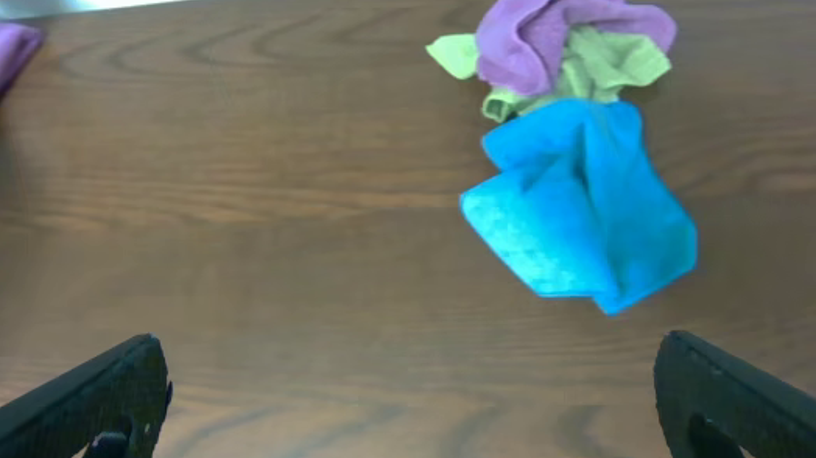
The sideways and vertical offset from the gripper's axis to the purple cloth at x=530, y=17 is 11.6 cm right and 1.8 cm up.
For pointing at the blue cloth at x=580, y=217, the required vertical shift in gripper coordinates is down.
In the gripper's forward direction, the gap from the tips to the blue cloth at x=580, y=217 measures 29.7 cm.
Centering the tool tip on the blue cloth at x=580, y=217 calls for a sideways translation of 14.4 cm right.
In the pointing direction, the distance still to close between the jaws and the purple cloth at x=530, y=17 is 42.6 cm.
